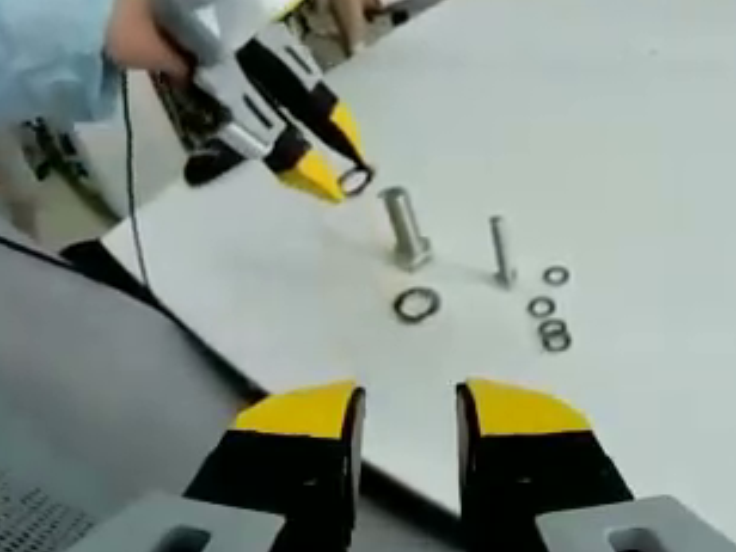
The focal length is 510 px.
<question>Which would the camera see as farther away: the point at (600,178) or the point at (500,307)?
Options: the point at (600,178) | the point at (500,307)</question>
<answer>the point at (600,178)</answer>
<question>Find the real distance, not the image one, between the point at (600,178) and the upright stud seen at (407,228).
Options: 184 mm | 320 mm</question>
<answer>184 mm</answer>
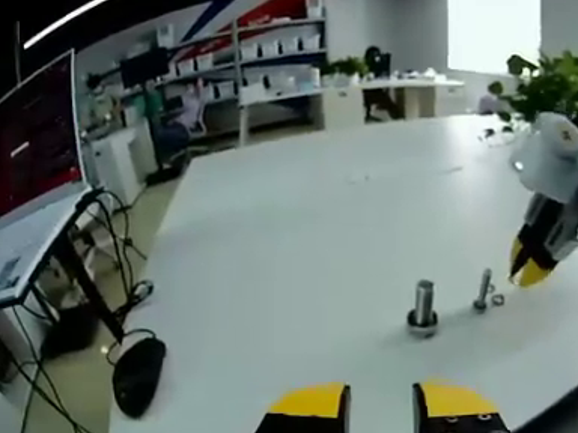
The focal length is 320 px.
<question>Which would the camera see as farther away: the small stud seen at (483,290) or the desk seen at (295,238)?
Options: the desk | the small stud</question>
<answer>the desk</answer>
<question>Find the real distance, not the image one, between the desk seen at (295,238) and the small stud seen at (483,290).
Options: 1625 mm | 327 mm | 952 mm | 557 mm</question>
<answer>327 mm</answer>
